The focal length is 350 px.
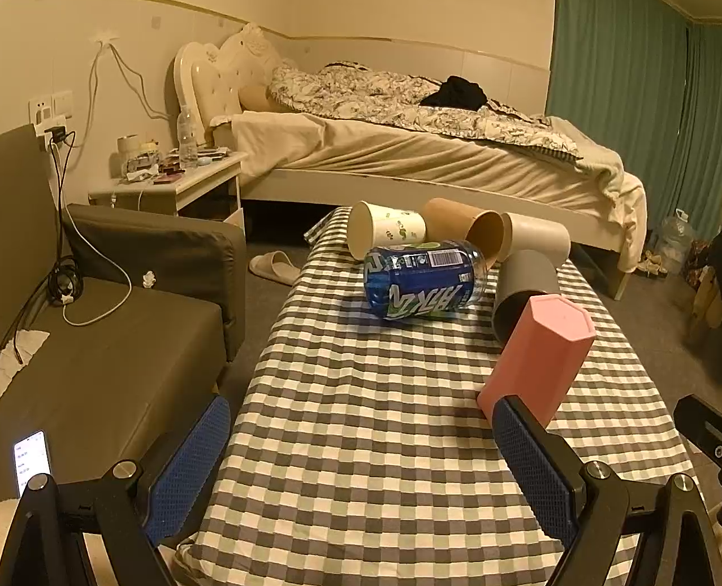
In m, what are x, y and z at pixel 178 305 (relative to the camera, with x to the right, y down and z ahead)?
(-0.375, 0.025, 0.650)

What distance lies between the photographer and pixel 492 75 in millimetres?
2185

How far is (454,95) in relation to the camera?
1.618 m

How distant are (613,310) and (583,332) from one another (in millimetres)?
1569

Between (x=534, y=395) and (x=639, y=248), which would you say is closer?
(x=534, y=395)

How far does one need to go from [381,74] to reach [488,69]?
3.649 ft

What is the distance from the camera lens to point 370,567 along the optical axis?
146 mm

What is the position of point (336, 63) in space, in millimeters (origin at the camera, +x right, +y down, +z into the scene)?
(-152, -1451, 1853)

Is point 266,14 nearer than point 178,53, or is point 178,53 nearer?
point 178,53

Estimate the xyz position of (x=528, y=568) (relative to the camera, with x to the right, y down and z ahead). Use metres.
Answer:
(0.099, 0.162, 0.139)

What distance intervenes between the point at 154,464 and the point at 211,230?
66.8 cm

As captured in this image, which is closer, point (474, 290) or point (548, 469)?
point (548, 469)

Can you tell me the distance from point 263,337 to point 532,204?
1108mm

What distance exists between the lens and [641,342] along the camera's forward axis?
3.748 ft

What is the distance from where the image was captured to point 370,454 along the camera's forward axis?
21.1 cm

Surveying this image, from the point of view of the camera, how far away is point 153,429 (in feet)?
1.445

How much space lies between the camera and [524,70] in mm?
2109

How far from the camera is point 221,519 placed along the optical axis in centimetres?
15.9

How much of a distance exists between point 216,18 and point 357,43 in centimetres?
130.0

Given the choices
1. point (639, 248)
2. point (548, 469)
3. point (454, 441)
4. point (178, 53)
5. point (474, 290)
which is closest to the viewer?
point (548, 469)

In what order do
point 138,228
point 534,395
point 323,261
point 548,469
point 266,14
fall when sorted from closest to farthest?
point 548,469, point 534,395, point 323,261, point 138,228, point 266,14

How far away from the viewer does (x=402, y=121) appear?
126.6 cm

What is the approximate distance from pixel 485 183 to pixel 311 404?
4.067ft
